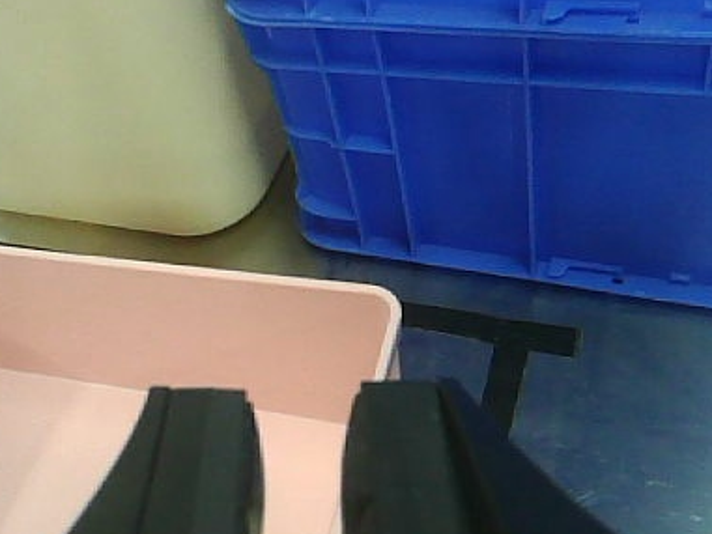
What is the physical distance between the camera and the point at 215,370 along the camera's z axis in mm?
453

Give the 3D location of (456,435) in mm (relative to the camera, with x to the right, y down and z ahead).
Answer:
(11, 18, 101)

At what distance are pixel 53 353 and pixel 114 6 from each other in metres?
0.186

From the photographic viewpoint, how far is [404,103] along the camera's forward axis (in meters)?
0.436

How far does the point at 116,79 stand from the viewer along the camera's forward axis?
1.511ft

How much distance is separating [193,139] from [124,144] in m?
0.039

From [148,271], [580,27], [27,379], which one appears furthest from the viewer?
[27,379]

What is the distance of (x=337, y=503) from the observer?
430 millimetres

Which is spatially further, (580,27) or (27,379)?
(27,379)

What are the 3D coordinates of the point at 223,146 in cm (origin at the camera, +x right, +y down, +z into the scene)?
(-7.3, -6.7, 50.9)

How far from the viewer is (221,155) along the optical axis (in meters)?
0.514

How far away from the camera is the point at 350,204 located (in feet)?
1.676

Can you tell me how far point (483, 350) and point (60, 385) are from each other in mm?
225

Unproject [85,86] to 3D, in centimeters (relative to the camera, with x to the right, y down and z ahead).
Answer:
(-14.0, -9.3, 46.8)

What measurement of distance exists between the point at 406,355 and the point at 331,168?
0.346ft

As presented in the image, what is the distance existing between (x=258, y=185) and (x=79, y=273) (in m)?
0.156

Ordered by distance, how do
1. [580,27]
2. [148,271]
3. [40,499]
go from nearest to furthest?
[580,27]
[148,271]
[40,499]

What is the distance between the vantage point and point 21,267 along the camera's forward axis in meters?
0.435

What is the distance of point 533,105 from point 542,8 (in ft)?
0.167

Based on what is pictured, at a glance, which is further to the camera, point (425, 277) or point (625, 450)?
point (425, 277)

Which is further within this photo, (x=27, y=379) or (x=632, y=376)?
(x=27, y=379)

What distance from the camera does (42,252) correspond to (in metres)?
0.425

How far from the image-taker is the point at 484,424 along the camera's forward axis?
0.338 ft
